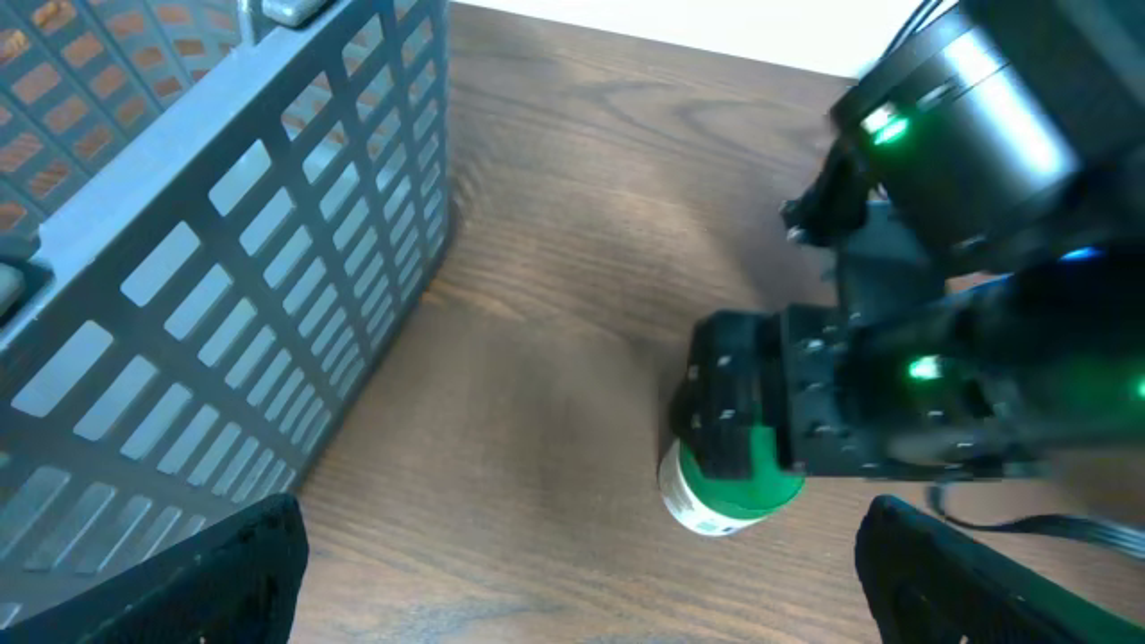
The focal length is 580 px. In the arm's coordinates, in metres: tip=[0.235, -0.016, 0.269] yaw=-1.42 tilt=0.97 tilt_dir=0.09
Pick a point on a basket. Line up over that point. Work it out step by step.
Basket: at (224, 199)
Where the gripper would land: (530, 612)
Offset right in the image ≈ -0.105 m
Offset up in the image ≈ 0.102 m
Image right, in the arm's axes = (cos(yaw), sin(yaw)) = (cos(-1.42), sin(-1.42)) = (0.150, -0.989)
Image up, in the arm's axes = (-sin(yaw), cos(yaw)) = (0.989, 0.150)
Move = offset right · image right + offset up · image up = -0.105 · (0.150, -0.989) + 0.102 · (0.989, 0.150) = (0.085, 0.119) m
Goal = tip + move = (0.235, -0.016) + (0.085, 0.119) = (0.320, 0.103) m
Length of the move = √(0.085² + 0.119²) = 0.146 m
Already lined up (within 0.02 m)? 0.146 ≥ 0.02, so no
